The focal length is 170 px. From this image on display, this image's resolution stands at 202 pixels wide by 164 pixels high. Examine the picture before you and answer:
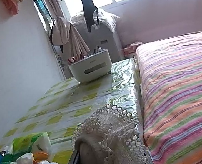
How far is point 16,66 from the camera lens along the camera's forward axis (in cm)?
111.1

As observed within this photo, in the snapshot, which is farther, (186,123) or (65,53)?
(65,53)

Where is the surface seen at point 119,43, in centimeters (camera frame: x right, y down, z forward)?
(24.1, -53.1, 230.7)

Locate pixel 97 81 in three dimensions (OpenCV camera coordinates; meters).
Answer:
(-0.018, -0.004, 0.804)

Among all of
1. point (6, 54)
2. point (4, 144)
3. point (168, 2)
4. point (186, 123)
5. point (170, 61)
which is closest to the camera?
point (186, 123)

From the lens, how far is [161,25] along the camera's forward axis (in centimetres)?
243.1

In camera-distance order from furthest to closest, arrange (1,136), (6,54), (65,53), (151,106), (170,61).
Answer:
(65,53) → (6,54) → (1,136) → (170,61) → (151,106)

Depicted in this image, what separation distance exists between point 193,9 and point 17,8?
2407 mm

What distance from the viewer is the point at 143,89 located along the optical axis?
1.992ft

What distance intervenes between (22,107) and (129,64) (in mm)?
731

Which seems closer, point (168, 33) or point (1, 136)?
point (1, 136)

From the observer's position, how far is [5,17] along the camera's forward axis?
1.10 metres

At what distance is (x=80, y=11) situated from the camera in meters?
2.14

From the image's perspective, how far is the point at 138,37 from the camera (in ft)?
8.35

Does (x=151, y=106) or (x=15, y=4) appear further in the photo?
(x=15, y=4)

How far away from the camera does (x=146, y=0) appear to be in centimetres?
236.6

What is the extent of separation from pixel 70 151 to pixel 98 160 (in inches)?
10.89

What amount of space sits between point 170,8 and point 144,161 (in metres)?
2.75

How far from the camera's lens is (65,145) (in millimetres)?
367

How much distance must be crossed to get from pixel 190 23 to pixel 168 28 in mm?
376

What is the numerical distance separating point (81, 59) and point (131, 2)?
6.589ft

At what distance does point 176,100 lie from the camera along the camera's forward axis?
36.5cm

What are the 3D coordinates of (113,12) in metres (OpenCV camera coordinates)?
(0.175, -1.081, 2.497)
